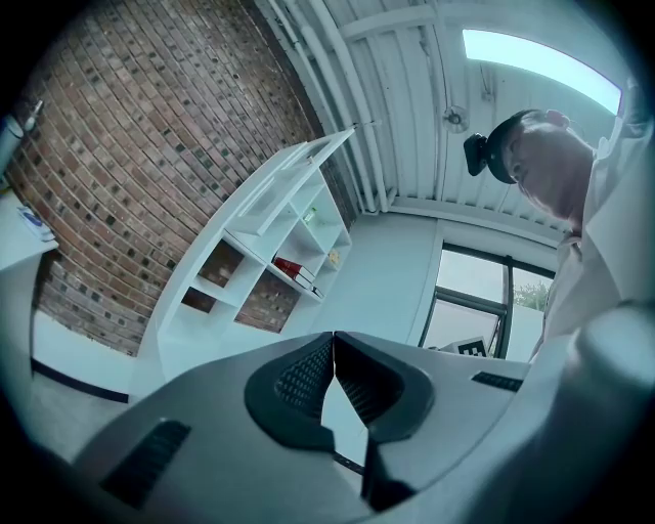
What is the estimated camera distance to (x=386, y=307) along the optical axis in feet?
4.39

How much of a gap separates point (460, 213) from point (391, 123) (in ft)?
3.97

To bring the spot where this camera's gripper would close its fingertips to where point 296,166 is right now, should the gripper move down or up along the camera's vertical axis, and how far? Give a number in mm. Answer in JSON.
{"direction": "up", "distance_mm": 418}

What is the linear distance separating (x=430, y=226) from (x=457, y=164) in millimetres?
750

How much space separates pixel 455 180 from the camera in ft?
4.21

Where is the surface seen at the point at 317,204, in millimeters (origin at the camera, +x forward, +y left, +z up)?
(1167, 77, 427)

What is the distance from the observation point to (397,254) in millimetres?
1586

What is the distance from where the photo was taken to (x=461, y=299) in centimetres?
133.0

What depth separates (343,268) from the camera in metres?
1.73

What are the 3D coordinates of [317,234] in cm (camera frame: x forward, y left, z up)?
(129.8, 8.4, 20.4)

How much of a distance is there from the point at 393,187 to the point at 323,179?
1.30m

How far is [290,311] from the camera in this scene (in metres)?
1.41

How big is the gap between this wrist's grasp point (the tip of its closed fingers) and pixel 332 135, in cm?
83.2

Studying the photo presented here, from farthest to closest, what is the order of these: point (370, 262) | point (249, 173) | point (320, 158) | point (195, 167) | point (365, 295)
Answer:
point (370, 262) > point (365, 295) > point (249, 173) > point (195, 167) > point (320, 158)

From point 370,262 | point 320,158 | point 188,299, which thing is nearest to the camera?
point 320,158

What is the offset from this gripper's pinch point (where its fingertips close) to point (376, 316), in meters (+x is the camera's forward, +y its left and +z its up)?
(1.215, -0.431, -0.472)

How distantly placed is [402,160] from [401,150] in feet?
0.36

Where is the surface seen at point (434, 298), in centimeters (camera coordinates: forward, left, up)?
(147.4, -116.5, -43.1)

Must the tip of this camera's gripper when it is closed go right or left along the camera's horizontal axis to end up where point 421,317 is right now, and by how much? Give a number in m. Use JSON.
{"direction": "right", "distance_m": 0.804}

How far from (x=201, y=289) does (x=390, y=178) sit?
6.822 ft

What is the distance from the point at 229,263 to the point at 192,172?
55.1 cm

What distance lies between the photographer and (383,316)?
130.3 centimetres

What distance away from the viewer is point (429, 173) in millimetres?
1416

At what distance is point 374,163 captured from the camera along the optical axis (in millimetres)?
1250

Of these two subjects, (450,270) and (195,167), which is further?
(450,270)

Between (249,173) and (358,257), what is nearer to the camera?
(249,173)

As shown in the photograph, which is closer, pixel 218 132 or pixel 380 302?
pixel 218 132
